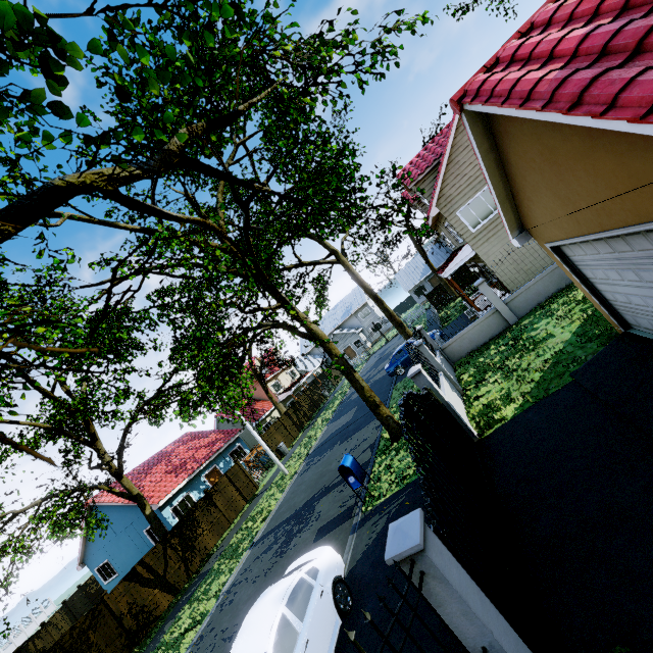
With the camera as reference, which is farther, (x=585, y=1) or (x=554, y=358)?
(x=554, y=358)

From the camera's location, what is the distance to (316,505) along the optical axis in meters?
13.1

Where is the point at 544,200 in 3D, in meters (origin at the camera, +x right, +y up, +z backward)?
(3.91, 2.26, -5.86)

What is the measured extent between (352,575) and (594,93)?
31.5 feet

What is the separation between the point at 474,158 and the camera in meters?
16.4

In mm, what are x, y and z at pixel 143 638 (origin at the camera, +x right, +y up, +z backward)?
(-7634, -12993, -13609)

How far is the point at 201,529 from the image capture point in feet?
59.8

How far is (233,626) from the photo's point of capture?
973 cm

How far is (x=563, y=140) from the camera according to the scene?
418 cm

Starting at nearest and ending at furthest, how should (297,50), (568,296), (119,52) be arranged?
(119,52)
(297,50)
(568,296)

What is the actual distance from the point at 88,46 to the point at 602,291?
351 inches

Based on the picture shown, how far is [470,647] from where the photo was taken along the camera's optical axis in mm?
3166

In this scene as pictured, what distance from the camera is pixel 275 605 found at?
244 inches

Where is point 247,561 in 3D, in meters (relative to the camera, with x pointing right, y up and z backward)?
(-3.24, -9.62, -13.36)

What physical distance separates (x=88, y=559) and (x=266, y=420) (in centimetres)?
1760

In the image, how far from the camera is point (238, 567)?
44.3ft

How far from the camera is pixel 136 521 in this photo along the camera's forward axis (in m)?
22.6

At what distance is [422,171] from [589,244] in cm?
1334

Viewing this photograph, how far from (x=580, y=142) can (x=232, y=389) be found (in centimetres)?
1013

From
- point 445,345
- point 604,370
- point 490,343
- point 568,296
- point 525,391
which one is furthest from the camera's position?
point 445,345

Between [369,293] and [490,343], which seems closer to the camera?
[490,343]

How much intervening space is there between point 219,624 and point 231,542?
21.9ft

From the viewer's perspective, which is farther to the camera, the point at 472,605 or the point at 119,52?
the point at 472,605
